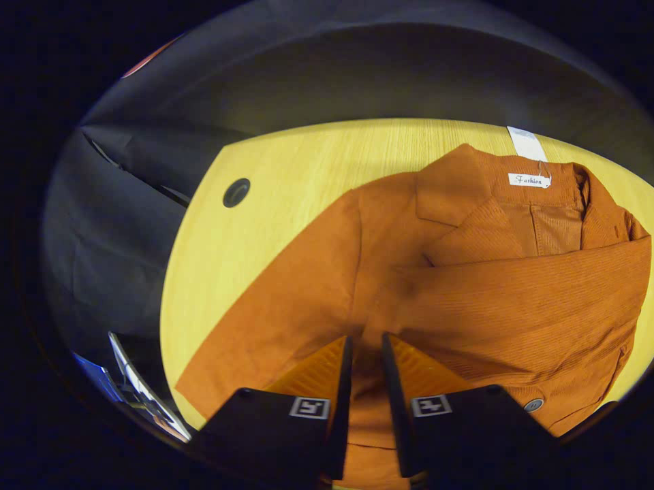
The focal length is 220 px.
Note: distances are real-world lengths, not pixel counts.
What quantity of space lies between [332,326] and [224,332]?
0.479 ft

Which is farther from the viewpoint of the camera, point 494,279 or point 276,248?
point 276,248

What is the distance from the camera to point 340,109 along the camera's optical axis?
10.34 inches

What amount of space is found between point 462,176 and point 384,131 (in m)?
0.145

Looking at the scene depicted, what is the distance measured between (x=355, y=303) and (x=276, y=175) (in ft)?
0.747

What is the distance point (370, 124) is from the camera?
0.272 metres

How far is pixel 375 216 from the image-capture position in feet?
0.675

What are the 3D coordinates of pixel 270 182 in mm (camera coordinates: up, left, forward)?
(100, 84, 297)

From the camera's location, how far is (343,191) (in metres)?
0.244

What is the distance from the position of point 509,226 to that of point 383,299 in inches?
5.53

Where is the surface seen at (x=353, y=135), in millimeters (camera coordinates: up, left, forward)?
(177, -31, 275)

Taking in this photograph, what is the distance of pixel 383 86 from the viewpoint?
0.191m

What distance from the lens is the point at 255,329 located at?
0.211 m

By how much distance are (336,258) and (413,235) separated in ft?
0.245

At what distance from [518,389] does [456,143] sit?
312 millimetres

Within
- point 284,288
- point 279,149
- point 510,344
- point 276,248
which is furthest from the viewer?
point 279,149

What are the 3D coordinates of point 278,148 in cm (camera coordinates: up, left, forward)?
(18.0, 8.6, 32.5)

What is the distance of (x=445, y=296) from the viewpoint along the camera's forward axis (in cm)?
14.9

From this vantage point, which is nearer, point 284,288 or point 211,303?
point 284,288

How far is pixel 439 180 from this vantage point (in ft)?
0.596

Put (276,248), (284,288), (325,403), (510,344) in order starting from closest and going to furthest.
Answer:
(325,403), (510,344), (284,288), (276,248)

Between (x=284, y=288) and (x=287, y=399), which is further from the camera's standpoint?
(x=284, y=288)

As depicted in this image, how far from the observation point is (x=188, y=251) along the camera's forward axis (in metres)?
0.322
